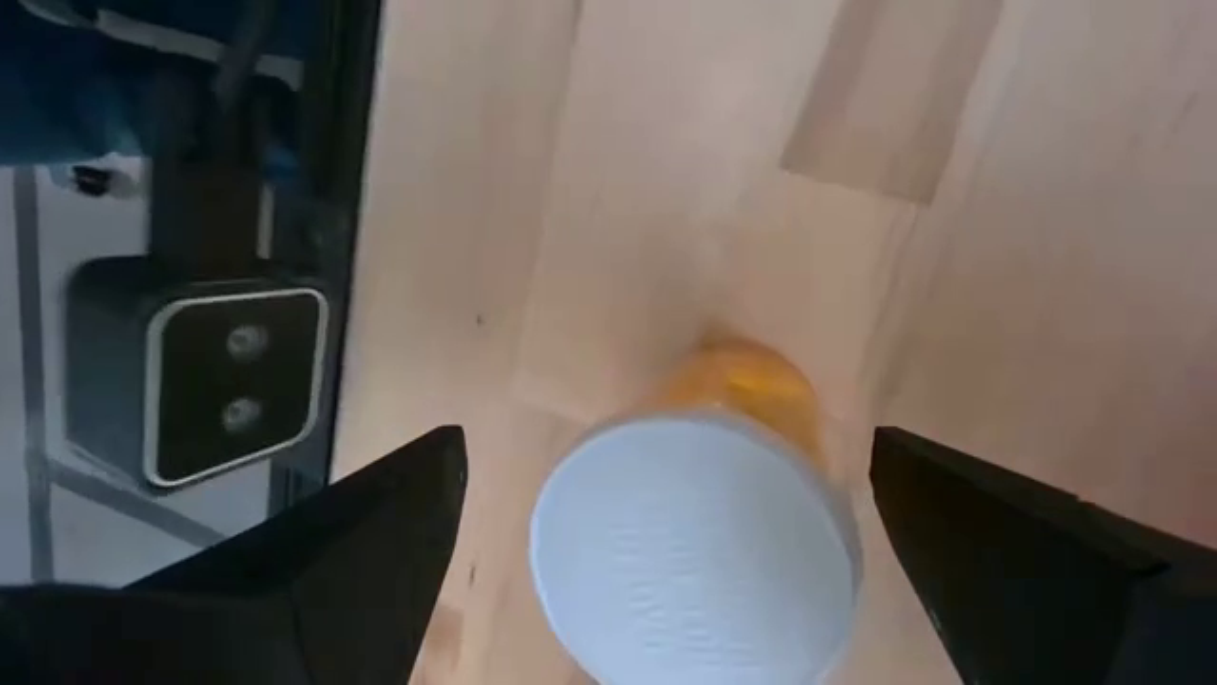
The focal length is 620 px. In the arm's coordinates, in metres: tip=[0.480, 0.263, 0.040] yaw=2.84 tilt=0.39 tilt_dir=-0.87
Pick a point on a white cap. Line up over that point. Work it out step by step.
White cap: at (695, 558)
Going straight down, the gripper lands at: (677, 448)
Gap right in the picture ~ 0.009 m
Gap up in the picture ~ -0.006 m
Picture right, in the arm's axes = (cos(yaw), sin(yaw)) = (cos(2.84), sin(2.84)) = (-0.955, 0.297)
Picture up, in the arm's axes = (-sin(yaw), cos(yaw)) = (-0.297, -0.955)
Move = gap right * picture right + gap up * picture up = 0.009 * (-0.955, 0.297) + (-0.006) * (-0.297, -0.955) = (-0.007, 0.008) m
New position = tip + move = (0.480, 0.263) + (-0.007, 0.008) = (0.473, 0.271) m
Length of the move = sqrt((-0.007)**2 + 0.008**2) = 0.011 m
Lined up before moving (within 0.02 m)? 0.011 < 0.02, so yes
